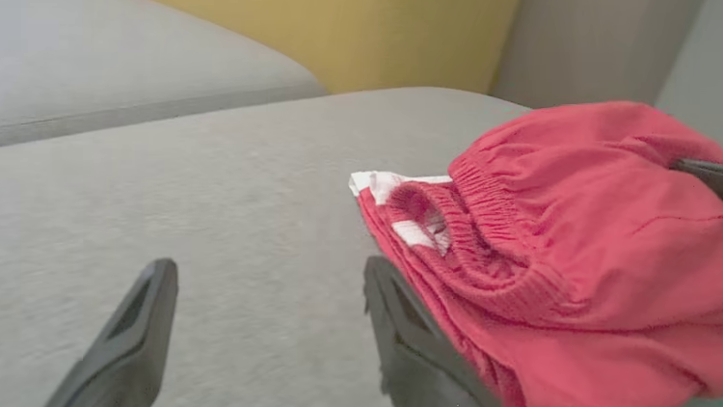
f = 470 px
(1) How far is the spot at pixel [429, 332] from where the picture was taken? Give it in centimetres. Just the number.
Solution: 8.7
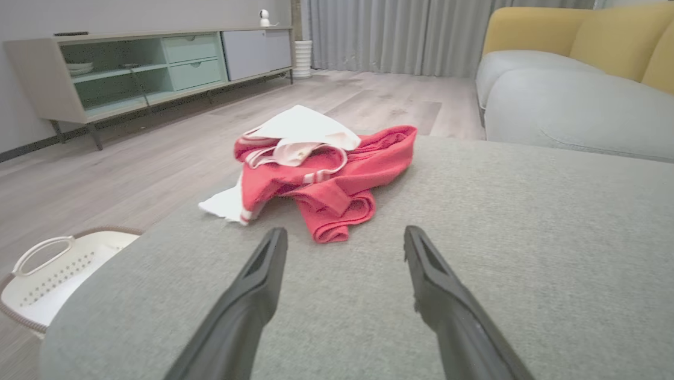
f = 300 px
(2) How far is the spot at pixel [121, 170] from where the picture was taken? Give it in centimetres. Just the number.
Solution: 127.1
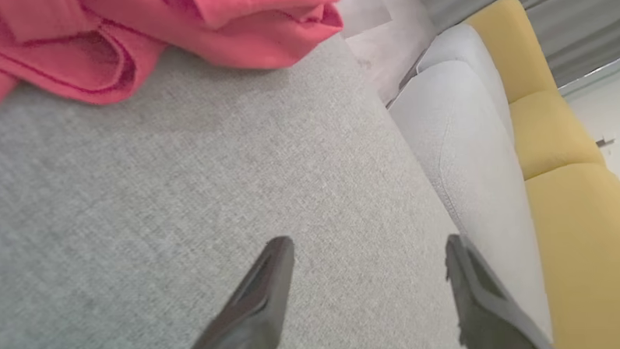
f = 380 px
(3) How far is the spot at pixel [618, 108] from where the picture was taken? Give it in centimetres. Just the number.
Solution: 223.1
